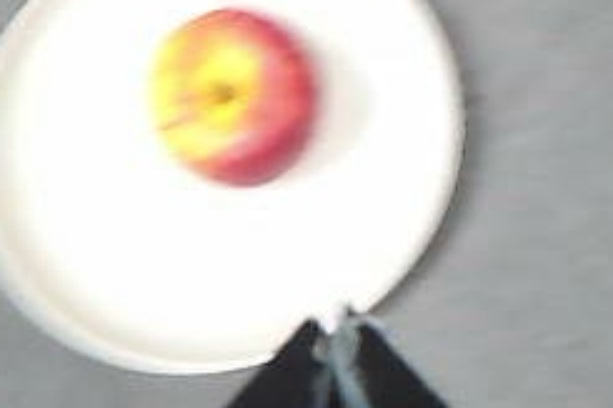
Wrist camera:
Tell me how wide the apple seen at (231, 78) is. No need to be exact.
About 6 centimeters, judging by the image.
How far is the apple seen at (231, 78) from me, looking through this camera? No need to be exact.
Close to 44 centimeters.
